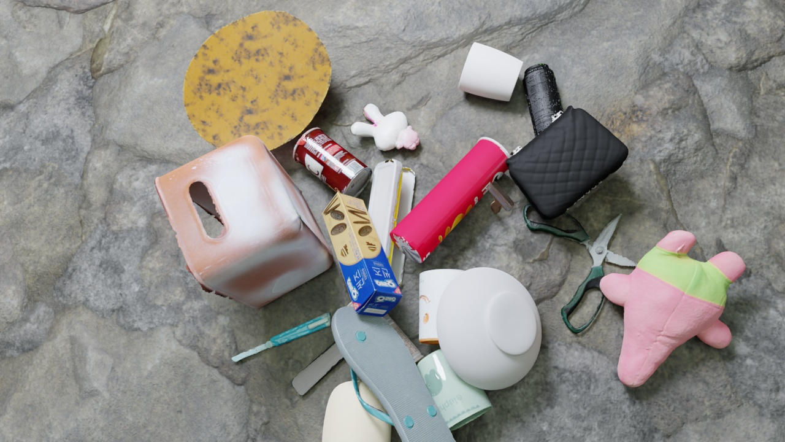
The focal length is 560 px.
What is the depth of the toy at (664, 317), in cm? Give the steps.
Opposite edges: (736, 254), (624, 384)
Actual span ≈ 24.7 cm
Span in pixels = sqrt((736 - 624)^2 + (384 - 254)^2) = 172 px
Depth = focal length * actual span / span in pixels = 560 * 24.7 / 172 = 80.4 cm
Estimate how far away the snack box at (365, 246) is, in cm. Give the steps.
Opposite edges: (333, 196), (384, 315)
Actual span ≈ 20.0 cm
Span in pixels = sqrt((384 - 333)^2 + (315 - 196)^2) = 129 px
Depth = focal length * actual span / span in pixels = 560 * 20.0 / 129 = 86.8 cm
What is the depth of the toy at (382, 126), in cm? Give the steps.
Opposite edges: (363, 110), (419, 143)
Actual span ≈ 11.3 cm
Span in pixels = sqrt((419 - 363)^2 + (143 - 110)^2) = 65 px
Depth = focal length * actual span / span in pixels = 560 * 11.3 / 65 = 97.4 cm
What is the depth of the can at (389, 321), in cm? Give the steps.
Opposite edges: (350, 302), (420, 359)
Actual span ≈ 14.0 cm
Span in pixels = sqrt((420 - 350)^2 + (359 - 302)^2) = 90 px
Depth = focal length * actual span / span in pixels = 560 * 14.0 / 90 = 87.1 cm
